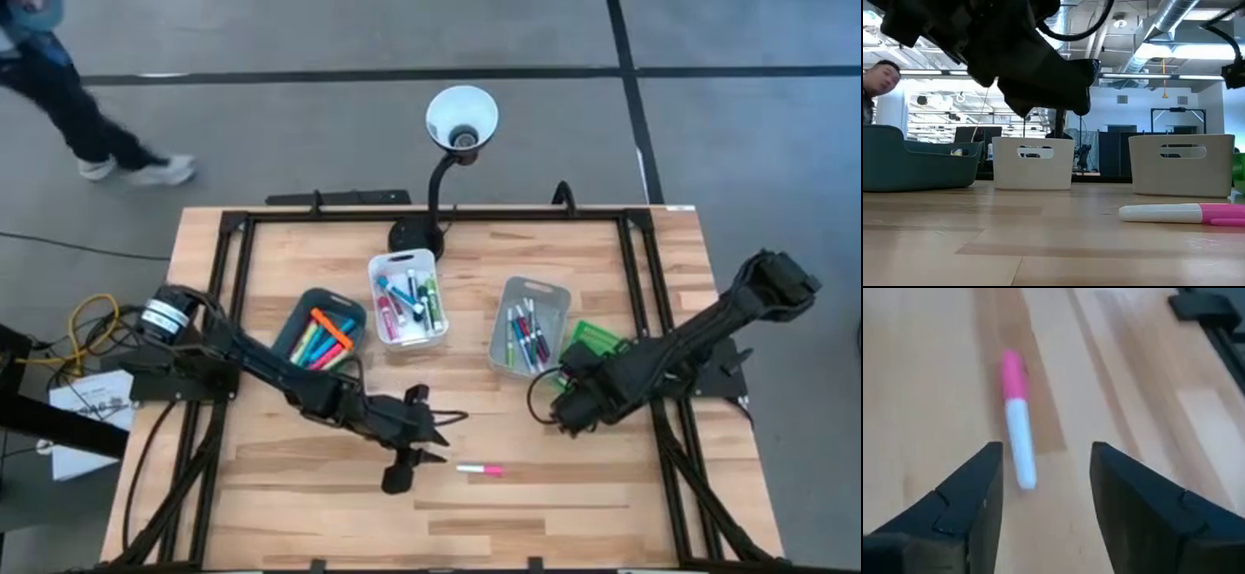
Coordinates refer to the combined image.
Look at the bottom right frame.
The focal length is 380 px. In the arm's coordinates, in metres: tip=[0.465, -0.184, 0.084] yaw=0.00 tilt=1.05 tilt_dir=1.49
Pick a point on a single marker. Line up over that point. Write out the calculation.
Single marker: pixel (1012, 415)
Going straight down, the gripper lands at: (1013, 555)
Offset right in the image ≈ -0.003 m
Offset up in the image ≈ 0.068 m
Image right, in the arm's axes = (cos(yaw), sin(yaw)) = (cos(0.00), sin(0.00)) = (1.000, 0.000)
Image up, in the arm's axes = (-sin(yaw), cos(yaw)) = (0.000, 1.000)
Move = offset right × image right + offset up × image up = -0.003 × (1.000, 0.000) + 0.068 × (0.000, 1.000) = (-0.003, 0.068) m
Goal = tip + move = (0.465, -0.184) + (-0.003, 0.068) = (0.462, -0.116) m
Length of the move = √((-0.003)² + 0.068²) = 0.068 m
Lined up already (within 0.02 m)? 0.068 ≥ 0.02, so no
